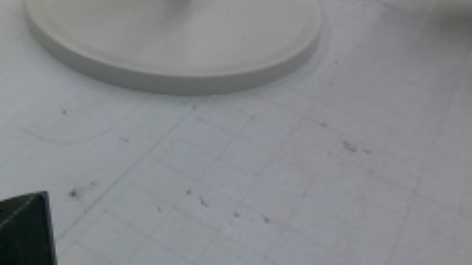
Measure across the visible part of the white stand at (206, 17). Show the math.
Actual span ≈ 19.5 cm
Edge pixels: (29, 17), (321, 17)
Span in pixels = 321 − 29 = 292 px
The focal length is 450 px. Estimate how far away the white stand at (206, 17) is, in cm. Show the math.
Distance from the camera = focal length × actual span ÷ span in pixels = 450 × 19.5 ÷ 292 = 30.1 cm
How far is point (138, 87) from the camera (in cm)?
25.6
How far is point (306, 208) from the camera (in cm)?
21.2
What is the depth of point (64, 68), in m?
0.263
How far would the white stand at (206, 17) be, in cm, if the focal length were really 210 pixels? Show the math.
Distance from the camera = focal length × actual span ÷ span in pixels = 210 × 19.5 ÷ 292 = 14.0 cm
